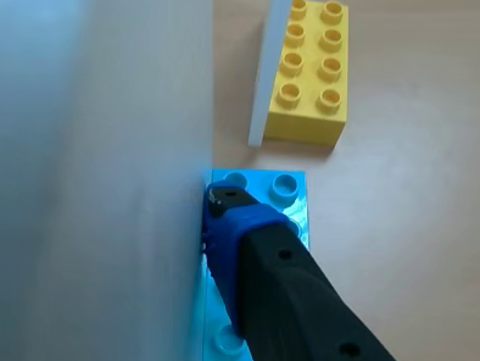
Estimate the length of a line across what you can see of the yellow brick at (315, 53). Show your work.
Actual size: about 6.4 cm
Opposite edges: (303, 141), (322, 3)
Size in pixels = sqrt((322 - 303)^2 + (141 - 3)^2) = 139 px
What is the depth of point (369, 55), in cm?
24.0
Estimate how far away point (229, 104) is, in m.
0.223
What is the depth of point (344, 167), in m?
0.212
